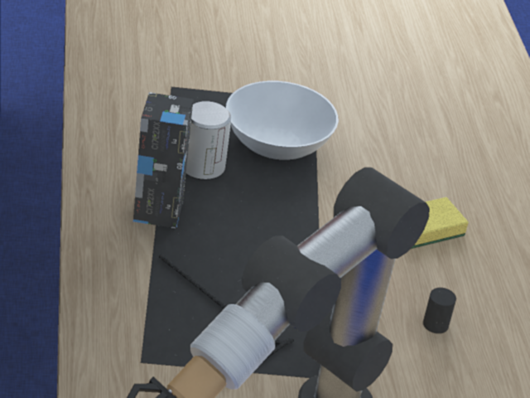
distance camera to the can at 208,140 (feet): 7.3
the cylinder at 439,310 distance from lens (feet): 6.6
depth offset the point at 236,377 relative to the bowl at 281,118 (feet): -2.8
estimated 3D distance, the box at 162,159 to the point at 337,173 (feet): 1.2
